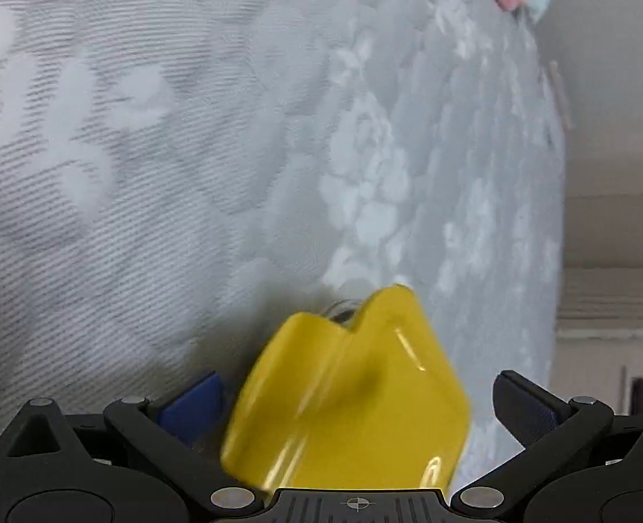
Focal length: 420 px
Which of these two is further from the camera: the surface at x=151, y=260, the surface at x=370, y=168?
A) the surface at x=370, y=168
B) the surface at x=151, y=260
A
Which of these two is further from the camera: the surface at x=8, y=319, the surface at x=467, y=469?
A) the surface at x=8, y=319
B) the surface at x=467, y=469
B
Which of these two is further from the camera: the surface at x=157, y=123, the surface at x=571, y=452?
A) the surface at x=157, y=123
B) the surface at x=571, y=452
A
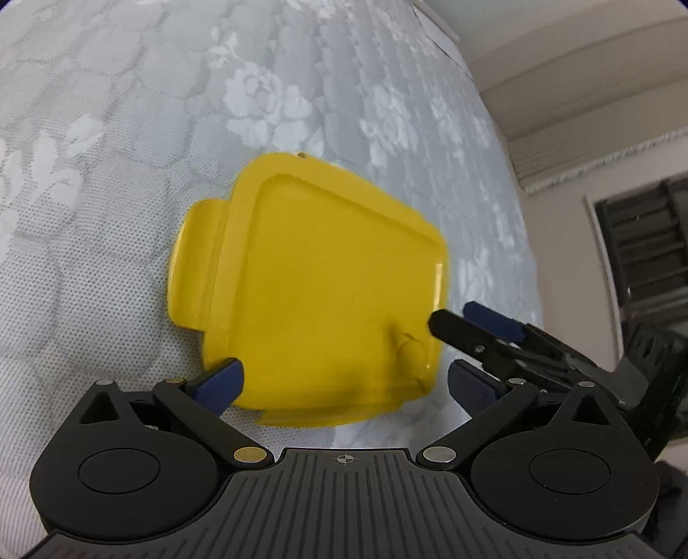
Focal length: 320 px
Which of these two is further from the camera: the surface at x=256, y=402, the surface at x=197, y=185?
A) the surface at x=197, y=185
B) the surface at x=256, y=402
A
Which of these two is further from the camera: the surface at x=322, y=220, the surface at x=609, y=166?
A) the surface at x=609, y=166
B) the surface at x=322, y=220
A
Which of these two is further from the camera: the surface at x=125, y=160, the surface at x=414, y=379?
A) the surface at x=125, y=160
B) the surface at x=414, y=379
B
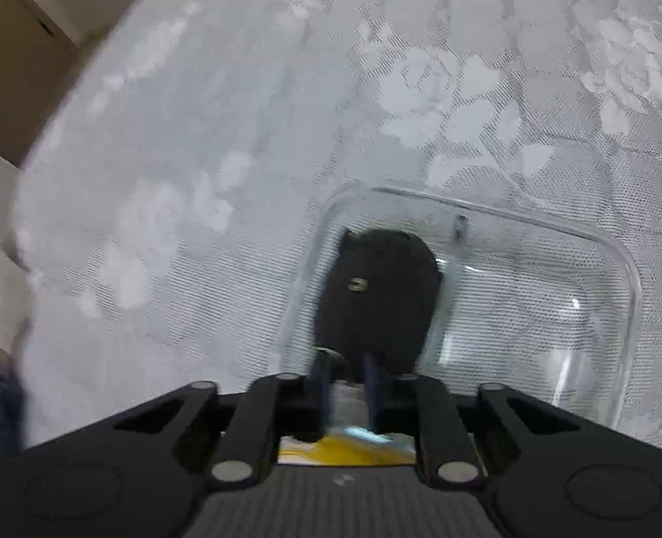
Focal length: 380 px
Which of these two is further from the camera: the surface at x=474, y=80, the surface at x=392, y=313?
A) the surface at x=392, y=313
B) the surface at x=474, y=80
B
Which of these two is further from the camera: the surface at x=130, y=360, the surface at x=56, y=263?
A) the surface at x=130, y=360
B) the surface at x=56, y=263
B
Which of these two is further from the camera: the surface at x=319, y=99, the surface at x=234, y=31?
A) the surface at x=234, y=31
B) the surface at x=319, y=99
A
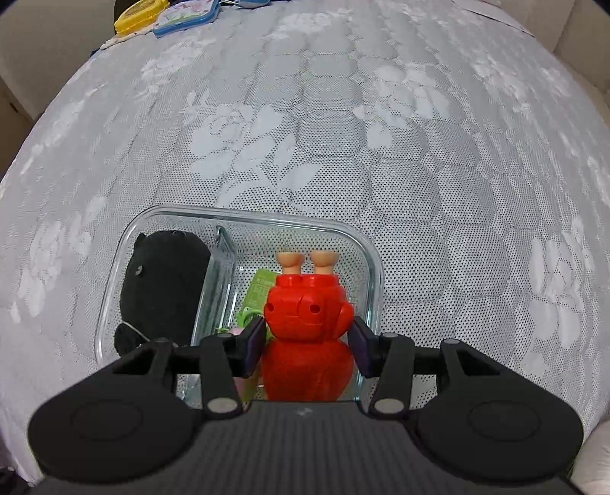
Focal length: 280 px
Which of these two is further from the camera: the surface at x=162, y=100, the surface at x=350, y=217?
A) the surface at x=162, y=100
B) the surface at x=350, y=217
A
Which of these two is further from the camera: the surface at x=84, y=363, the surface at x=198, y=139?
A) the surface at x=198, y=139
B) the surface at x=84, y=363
A
